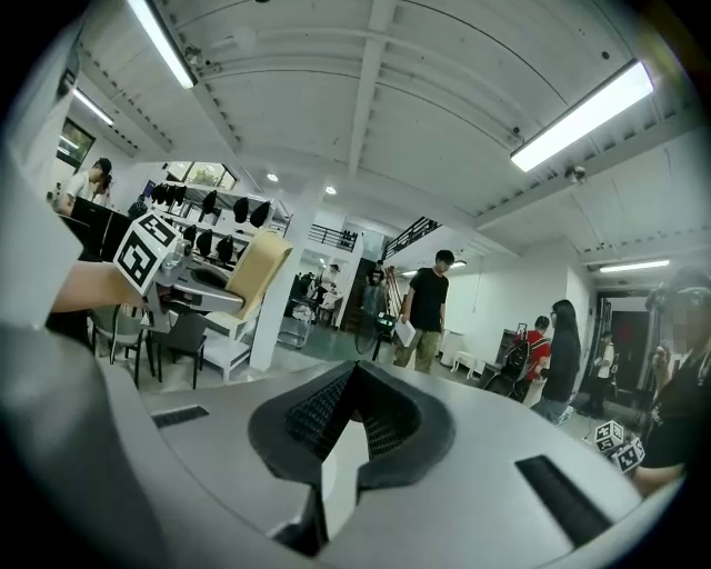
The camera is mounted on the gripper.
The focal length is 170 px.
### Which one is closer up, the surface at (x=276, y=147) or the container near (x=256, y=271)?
the container near (x=256, y=271)

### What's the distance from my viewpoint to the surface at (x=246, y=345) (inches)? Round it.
79 inches

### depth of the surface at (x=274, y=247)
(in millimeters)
250 millimeters

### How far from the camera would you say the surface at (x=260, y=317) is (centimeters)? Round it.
195 centimeters

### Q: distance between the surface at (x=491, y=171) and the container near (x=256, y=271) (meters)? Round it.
2.41 meters

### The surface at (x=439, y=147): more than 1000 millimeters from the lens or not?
yes

